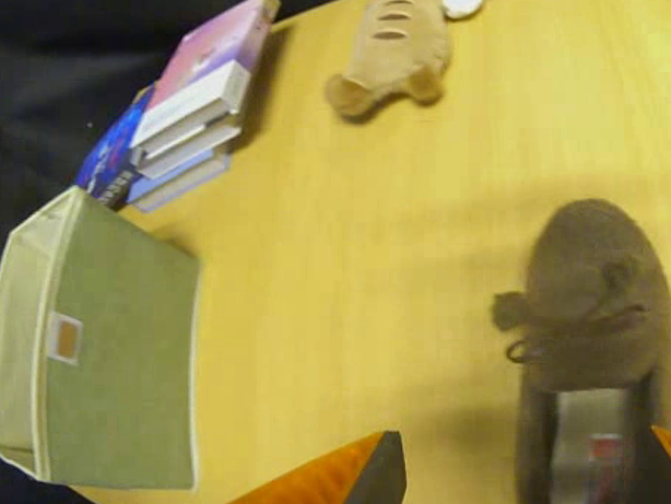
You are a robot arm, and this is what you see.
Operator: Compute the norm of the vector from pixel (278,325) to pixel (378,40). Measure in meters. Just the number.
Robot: 0.313
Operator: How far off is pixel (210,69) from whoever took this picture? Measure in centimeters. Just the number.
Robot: 52.5
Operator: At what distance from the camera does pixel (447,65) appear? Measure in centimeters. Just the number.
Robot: 44.9
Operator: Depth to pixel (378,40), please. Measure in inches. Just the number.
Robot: 16.7
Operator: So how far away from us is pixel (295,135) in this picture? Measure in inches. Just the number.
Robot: 20.9
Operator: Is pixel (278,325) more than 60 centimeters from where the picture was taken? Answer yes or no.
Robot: No
